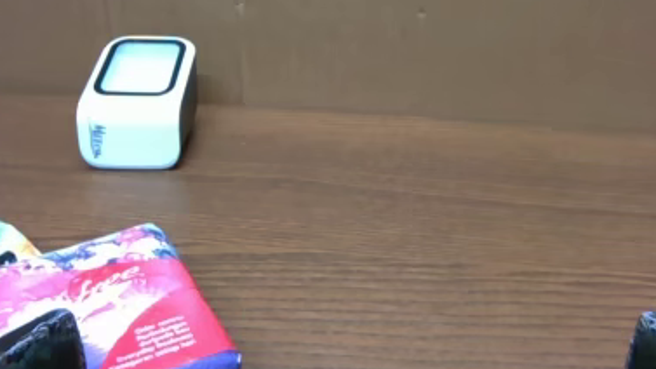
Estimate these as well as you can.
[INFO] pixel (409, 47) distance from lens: 59.9 centimeters
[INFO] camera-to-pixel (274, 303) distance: 37.2 centimeters
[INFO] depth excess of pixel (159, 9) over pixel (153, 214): 15.4 centimeters
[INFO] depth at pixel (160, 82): 51.3 centimeters
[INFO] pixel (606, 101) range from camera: 60.4 centimeters
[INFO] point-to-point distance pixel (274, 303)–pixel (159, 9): 38.9 centimeters
